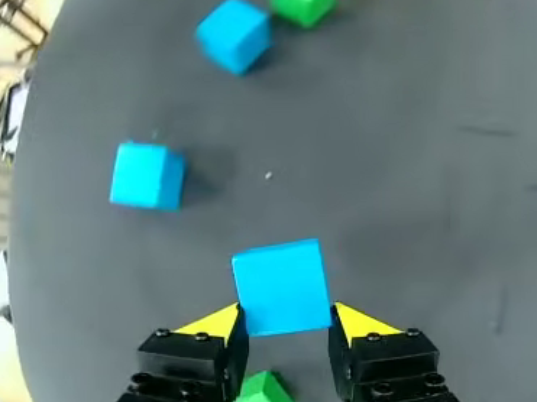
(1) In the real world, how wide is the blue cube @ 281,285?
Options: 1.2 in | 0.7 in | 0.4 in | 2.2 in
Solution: 1.2 in
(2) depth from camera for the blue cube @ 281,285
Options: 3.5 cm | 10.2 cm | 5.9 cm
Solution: 10.2 cm
